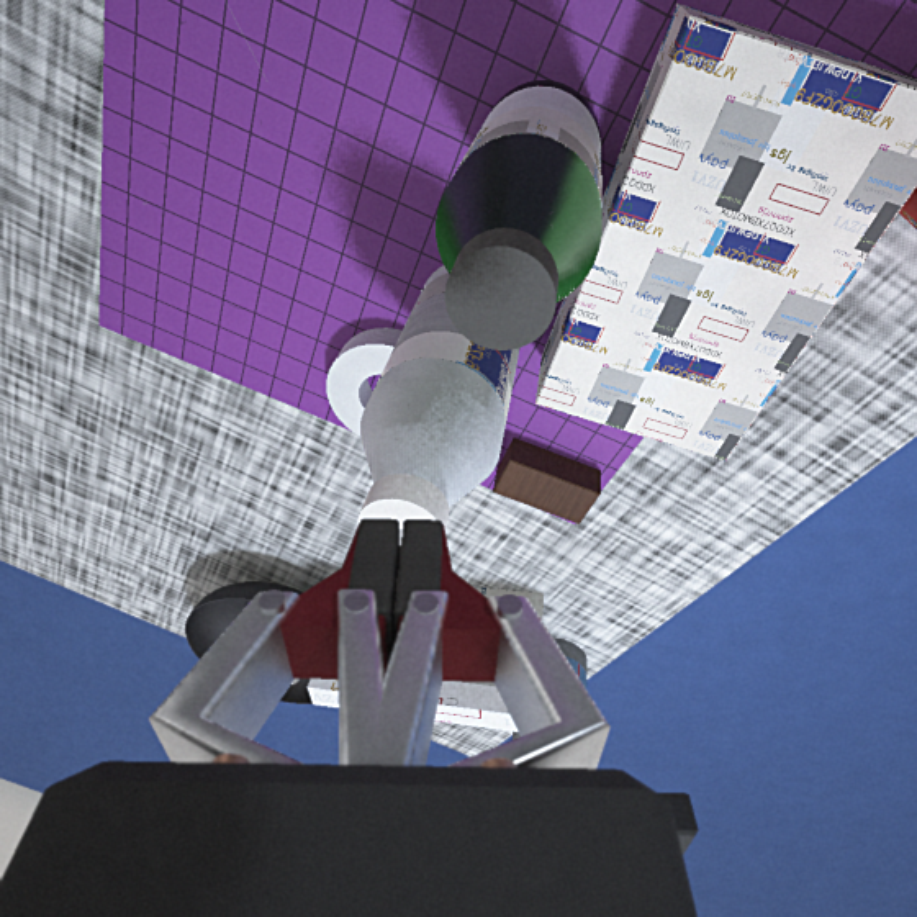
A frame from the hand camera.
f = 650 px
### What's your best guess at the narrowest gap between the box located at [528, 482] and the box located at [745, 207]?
5.9cm

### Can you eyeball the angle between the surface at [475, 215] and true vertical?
24°

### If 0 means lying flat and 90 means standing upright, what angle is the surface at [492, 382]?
90°

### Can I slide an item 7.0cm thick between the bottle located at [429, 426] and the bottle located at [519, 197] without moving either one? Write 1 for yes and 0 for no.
0

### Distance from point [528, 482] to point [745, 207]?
19.2cm

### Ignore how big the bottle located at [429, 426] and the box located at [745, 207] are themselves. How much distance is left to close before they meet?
1.5cm

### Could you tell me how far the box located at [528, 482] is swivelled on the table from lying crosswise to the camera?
19°

